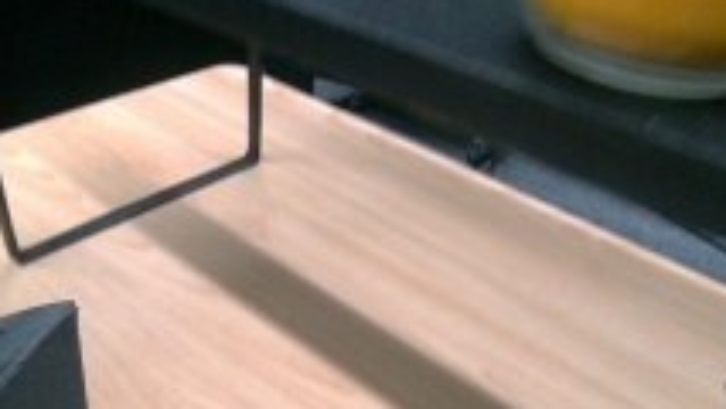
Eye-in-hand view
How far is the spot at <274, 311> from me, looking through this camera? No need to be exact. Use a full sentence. The distance from the camera to the spot at <274, 311> is 407 millimetres.
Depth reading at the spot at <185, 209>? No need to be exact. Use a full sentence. Along the camera's viewing axis, the spot at <185, 209> is 488 millimetres out.
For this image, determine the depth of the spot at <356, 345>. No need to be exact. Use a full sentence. The camera is separated from the spot at <356, 345> by 389 millimetres.
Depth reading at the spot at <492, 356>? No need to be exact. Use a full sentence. From the lens, the spot at <492, 356> is about 392 millimetres away.
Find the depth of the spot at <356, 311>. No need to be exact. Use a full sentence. The photo places the spot at <356, 311> at a depth of 414 millimetres.
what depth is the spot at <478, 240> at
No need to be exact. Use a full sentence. The spot at <478, 240> is at a depth of 486 millimetres.
